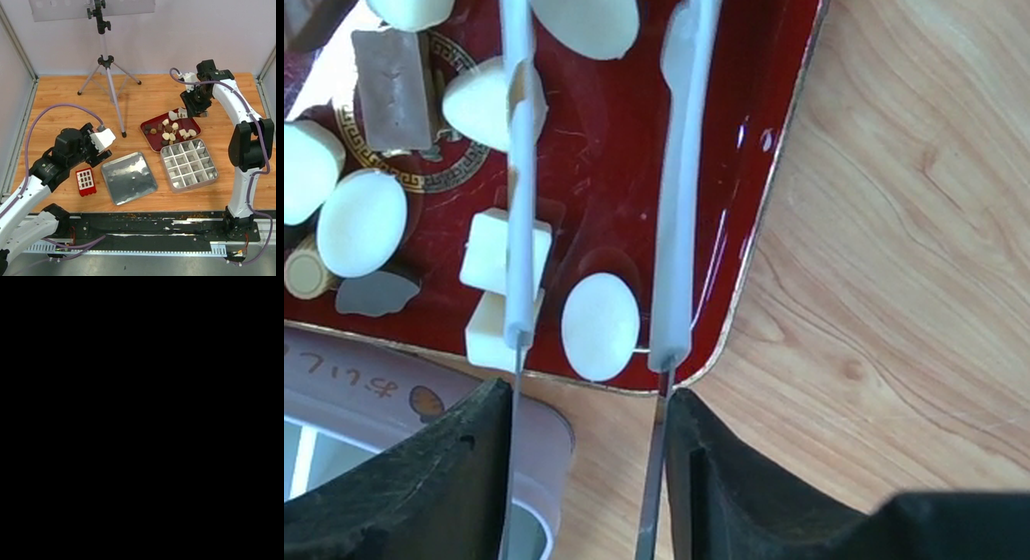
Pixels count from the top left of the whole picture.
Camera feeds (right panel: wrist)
Work out how far the tweezers located at x=680, y=181 is from the camera's viewpoint. I need it in m. Answer in a sentence.
The depth is 0.153 m.
Measure the width of the chocolate located at x=363, y=223 from the image. I need it in m. Answer in a sentence.
I'd say 0.027 m.
The chocolate located at x=363, y=223, length end to end in m? Answer in a sentence.
It's about 0.040 m long.
